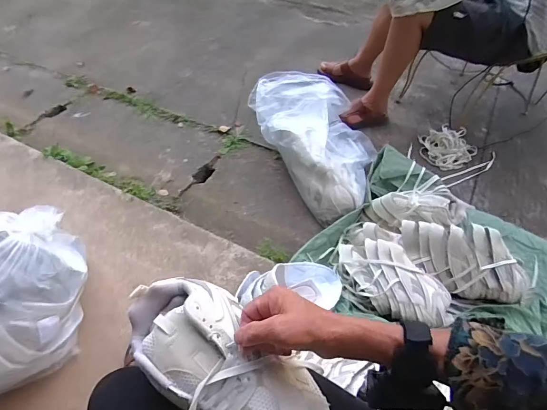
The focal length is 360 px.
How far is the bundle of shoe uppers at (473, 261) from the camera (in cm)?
77.1
